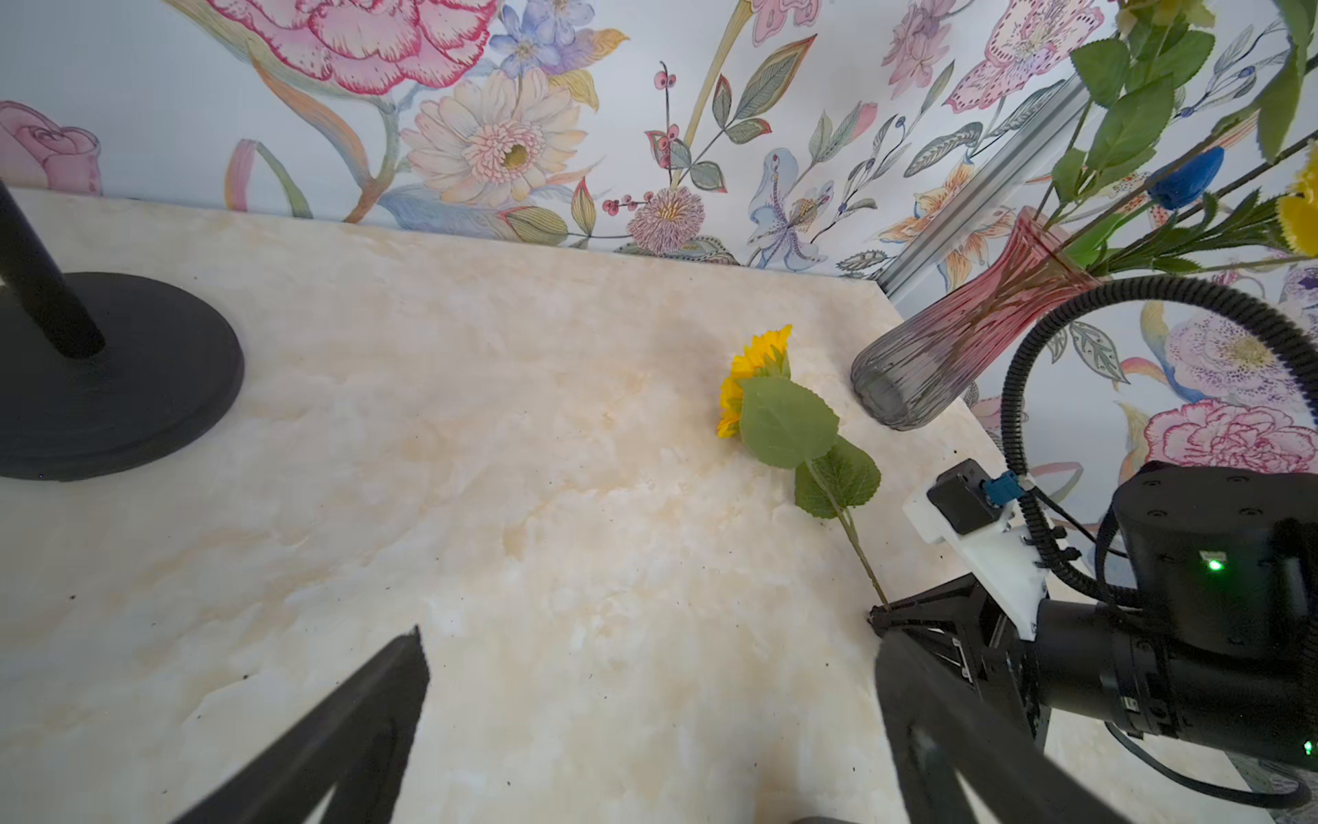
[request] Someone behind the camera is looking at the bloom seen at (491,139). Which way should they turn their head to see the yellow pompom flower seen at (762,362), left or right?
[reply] Right
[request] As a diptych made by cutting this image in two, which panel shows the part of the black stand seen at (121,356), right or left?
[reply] Left
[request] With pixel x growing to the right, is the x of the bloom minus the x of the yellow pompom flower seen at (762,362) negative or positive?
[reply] Negative
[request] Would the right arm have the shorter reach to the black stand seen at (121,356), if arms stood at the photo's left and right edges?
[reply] No
